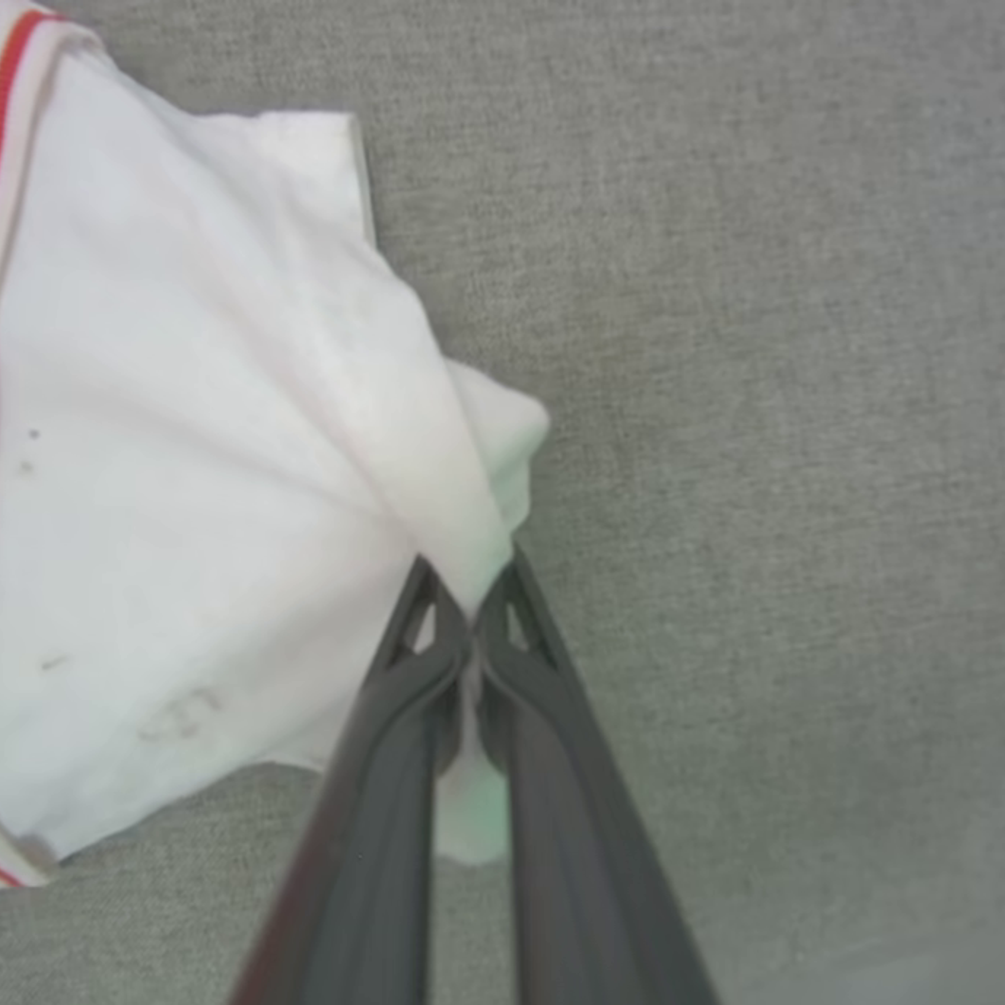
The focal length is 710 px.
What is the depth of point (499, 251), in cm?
13.2
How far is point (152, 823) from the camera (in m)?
0.136
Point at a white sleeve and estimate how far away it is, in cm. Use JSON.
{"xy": [185, 480], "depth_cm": 11.7}
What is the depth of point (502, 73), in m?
0.132
